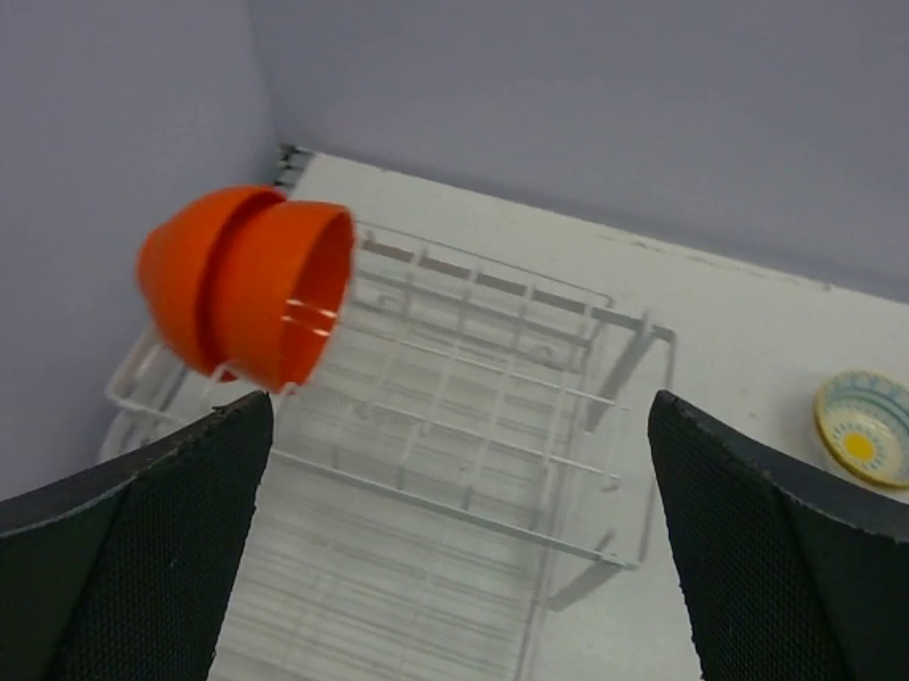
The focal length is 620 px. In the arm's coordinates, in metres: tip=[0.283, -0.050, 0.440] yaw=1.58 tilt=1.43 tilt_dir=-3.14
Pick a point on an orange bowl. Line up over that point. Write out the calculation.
Orange bowl: pixel (179, 258)
Going straight down, the gripper lands at: (428, 659)
Error right in the picture ≈ -0.131 m
Error up in the picture ≈ 0.135 m
Picture right, in the arm's axes = (cos(yaw), sin(yaw)) = (cos(1.58), sin(1.58)) = (-0.009, 1.000)
Picture up, in the arm's axes = (-sin(yaw), cos(yaw)) = (-1.000, -0.009)
Move = error right × picture right + error up × picture up = -0.131 × (-0.009, 1.000) + 0.135 × (-1.000, -0.009) = (-0.134, -0.132) m
Target = tip + move = (0.283, -0.050) + (-0.134, -0.132) = (0.149, -0.182) m
Distance to move = √((-0.134)² + (-0.132)²) = 0.188 m
Already lined up (within 0.02 m)? 0.188 ≥ 0.02, so no
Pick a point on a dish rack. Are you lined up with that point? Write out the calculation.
Dish rack: pixel (457, 482)
Going straight down, the gripper lands at: (428, 659)
Error right in the picture ≈ 0.020 m
Error up in the picture ≈ 0.149 m
Picture right, in the arm's axes = (cos(yaw), sin(yaw)) = (cos(1.58), sin(1.58)) = (-0.009, 1.000)
Picture up, in the arm's axes = (-sin(yaw), cos(yaw)) = (-1.000, -0.009)
Move = error right × picture right + error up × picture up = 0.020 × (-0.009, 1.000) + 0.149 × (-1.000, -0.009) = (-0.149, 0.019) m
Target = tip + move = (0.283, -0.050) + (-0.149, 0.019) = (0.134, -0.031) m
Distance to move = √((-0.149)² + 0.019²) = 0.150 m
Lined up (within 0.02 m)? 0.150 ≥ 0.02, so no
